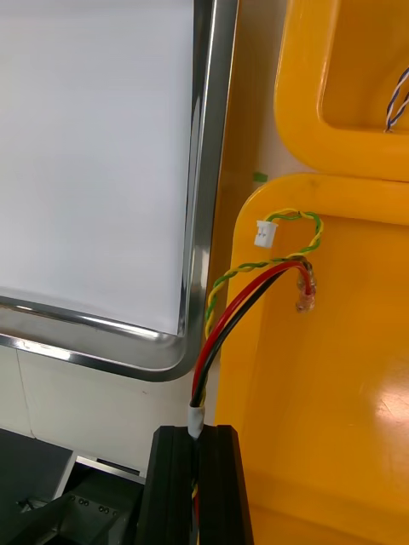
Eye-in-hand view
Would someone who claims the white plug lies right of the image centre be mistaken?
no
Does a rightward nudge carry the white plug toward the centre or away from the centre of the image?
away from the centre
